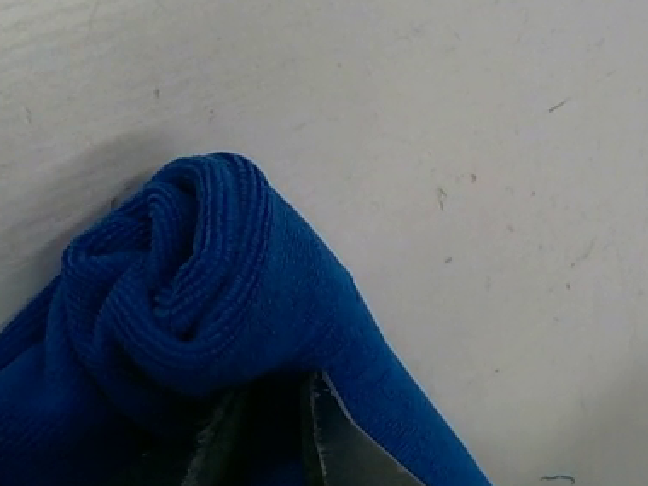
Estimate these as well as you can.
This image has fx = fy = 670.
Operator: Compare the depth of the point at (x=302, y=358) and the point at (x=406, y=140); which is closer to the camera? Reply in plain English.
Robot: The point at (x=302, y=358), I think.
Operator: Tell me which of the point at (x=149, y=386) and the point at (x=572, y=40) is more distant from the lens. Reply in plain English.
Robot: the point at (x=572, y=40)
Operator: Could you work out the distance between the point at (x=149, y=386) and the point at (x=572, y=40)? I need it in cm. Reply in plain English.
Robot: Approximately 18.2 centimetres.
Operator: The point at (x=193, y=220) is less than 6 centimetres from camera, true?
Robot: no
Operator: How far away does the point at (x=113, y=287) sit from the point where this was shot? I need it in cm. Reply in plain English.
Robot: The depth is 12.4 centimetres.
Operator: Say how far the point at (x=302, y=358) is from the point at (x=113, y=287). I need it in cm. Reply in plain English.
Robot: That's roughly 4.1 centimetres.
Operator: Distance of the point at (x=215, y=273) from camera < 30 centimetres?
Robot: yes
